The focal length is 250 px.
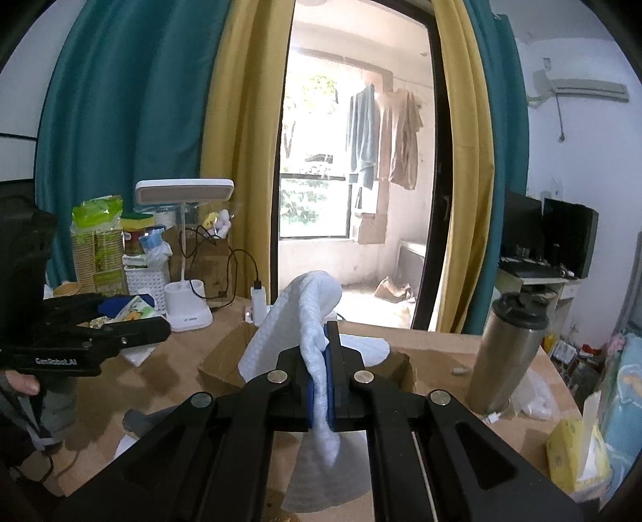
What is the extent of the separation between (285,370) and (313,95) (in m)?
2.052

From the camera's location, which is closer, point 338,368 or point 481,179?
point 338,368

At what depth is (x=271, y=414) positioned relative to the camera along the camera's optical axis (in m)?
0.067

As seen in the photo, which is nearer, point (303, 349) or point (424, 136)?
point (303, 349)

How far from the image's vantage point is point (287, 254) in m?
2.409

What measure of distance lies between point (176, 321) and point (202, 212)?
0.879 feet

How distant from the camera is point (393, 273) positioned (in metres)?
2.655

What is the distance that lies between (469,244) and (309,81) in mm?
1696

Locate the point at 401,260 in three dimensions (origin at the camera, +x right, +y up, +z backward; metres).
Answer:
(0.899, 0.024, -2.537)

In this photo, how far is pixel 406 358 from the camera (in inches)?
12.11

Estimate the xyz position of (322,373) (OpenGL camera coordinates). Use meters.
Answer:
(0.002, -0.042, -0.087)

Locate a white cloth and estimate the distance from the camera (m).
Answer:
(309, 321), 0.110 m

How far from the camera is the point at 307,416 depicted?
0.224 ft

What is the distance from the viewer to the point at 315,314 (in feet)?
0.381

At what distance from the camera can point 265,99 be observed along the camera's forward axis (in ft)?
1.784

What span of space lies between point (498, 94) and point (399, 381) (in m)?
1.238

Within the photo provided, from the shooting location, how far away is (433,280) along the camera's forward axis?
1.216 metres

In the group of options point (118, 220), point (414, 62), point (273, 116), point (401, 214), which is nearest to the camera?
point (118, 220)
